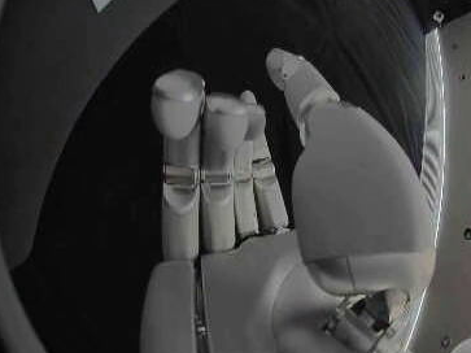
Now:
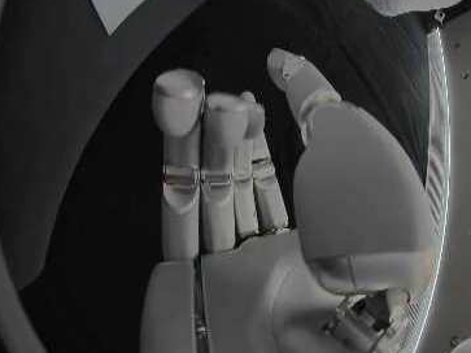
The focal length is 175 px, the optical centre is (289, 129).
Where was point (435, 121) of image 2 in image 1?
[431, 122]
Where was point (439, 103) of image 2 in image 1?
[435, 103]
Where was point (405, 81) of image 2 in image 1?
[402, 79]
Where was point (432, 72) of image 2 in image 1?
[429, 72]
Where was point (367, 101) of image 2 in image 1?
[365, 99]
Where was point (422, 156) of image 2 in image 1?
[417, 156]
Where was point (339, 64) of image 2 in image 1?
[335, 58]
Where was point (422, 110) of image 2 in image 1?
[418, 110]
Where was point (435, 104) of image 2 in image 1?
[431, 105]
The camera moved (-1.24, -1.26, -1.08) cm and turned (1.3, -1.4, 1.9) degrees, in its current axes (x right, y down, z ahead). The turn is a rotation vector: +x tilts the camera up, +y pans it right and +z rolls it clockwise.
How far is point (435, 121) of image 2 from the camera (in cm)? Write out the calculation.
Match in image 1: (431, 122)
Lens distortion: too large to triangulate
Depth by eye ≈ 135.5 cm
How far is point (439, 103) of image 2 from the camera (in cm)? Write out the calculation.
Match in image 1: (435, 103)
Lens distortion: too large to triangulate
Depth by eye ≈ 141.8 cm
